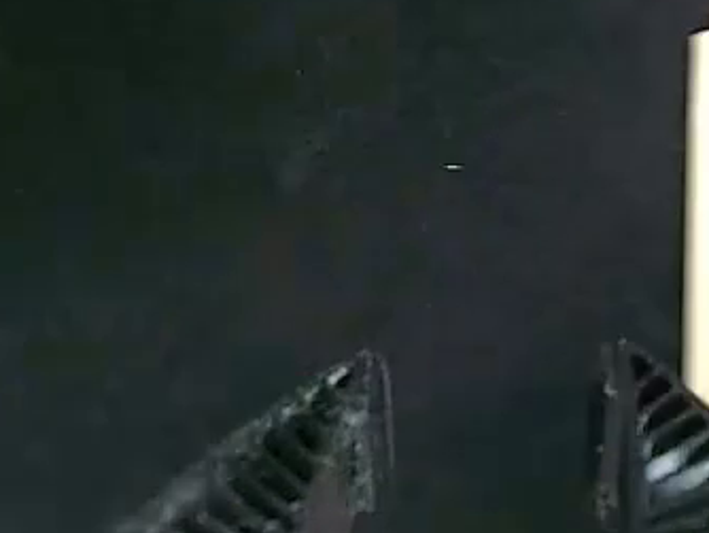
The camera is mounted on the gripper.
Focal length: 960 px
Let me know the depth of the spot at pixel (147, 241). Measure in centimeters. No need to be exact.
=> 22 centimeters
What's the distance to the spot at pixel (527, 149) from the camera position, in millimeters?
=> 219 millimeters
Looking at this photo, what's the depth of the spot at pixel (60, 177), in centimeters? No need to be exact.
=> 22 centimeters
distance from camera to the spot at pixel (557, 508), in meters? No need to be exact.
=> 0.25 meters
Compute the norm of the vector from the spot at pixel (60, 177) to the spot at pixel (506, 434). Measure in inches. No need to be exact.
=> 5 inches
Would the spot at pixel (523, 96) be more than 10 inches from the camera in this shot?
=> no
